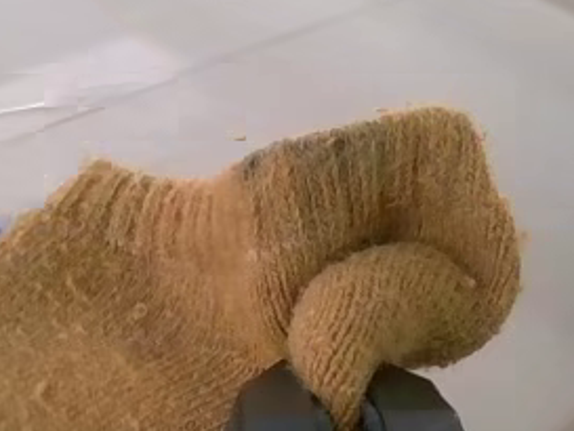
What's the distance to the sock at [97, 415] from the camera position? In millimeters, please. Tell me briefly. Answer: I'd estimate 99 mm.
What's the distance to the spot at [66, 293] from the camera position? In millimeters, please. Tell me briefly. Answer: I'd estimate 105 mm.
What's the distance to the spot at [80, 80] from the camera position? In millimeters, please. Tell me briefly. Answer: I'd estimate 303 mm.
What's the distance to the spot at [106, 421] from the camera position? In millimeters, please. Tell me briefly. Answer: I'd estimate 99 mm.
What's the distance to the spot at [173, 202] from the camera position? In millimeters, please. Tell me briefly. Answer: I'd estimate 107 mm.
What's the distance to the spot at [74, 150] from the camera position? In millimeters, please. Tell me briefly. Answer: I'd estimate 268 mm.
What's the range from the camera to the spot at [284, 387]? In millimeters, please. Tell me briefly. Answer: Roughly 83 mm.
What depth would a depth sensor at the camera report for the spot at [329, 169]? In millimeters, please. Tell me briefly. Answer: Roughly 97 mm.
